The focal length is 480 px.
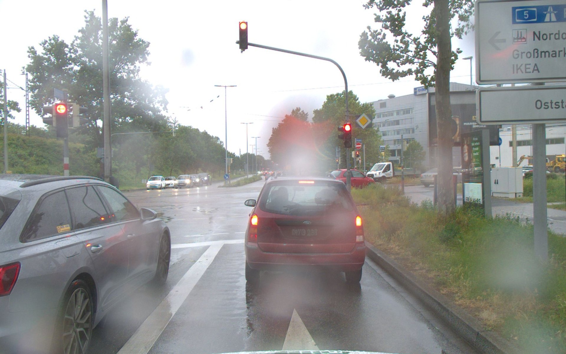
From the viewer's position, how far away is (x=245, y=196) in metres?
6.14

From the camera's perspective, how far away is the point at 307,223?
20.0ft

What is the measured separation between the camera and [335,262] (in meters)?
6.01

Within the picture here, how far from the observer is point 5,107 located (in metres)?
44.4

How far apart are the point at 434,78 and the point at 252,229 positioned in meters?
3.43

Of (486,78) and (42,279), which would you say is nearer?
(42,279)

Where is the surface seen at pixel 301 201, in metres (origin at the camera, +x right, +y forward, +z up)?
(0.17, 6.07, -0.33)

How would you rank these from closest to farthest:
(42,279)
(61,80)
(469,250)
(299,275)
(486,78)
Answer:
(42,279) → (299,275) → (486,78) → (469,250) → (61,80)

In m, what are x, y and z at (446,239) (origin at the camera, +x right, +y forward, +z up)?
(2.82, 8.45, -1.10)

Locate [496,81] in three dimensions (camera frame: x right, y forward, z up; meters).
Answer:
(2.99, 6.81, 1.26)

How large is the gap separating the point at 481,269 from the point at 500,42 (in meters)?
3.05

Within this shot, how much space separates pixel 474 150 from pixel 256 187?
331 cm

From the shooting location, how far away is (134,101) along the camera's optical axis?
64049 mm

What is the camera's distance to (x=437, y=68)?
7017 millimetres

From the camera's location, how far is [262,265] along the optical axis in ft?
19.9

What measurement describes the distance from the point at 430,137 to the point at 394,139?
0.52 m

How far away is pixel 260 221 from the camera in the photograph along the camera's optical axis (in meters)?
6.76

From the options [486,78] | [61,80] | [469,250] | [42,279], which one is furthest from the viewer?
[61,80]

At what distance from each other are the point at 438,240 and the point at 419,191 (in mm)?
2071

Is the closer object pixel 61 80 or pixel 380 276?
pixel 380 276

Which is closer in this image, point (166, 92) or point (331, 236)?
point (331, 236)

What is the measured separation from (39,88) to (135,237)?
209 ft

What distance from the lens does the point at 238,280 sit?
19.6 feet
